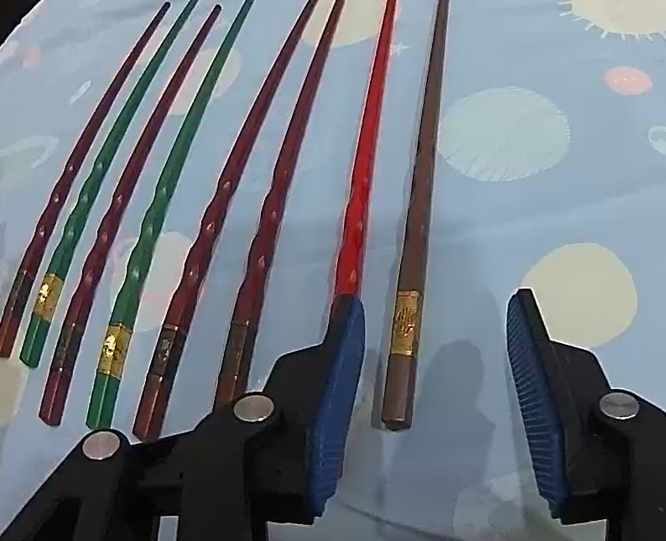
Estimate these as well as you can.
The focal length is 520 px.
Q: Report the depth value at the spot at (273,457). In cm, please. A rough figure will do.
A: 8 cm
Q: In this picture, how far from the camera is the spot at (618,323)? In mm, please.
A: 131 mm
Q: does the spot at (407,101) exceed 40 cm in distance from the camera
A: nope
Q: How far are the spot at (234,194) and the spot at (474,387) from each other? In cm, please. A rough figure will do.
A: 11 cm
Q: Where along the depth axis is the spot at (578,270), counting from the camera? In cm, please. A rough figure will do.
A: 14 cm
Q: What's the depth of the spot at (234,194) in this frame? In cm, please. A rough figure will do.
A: 20 cm
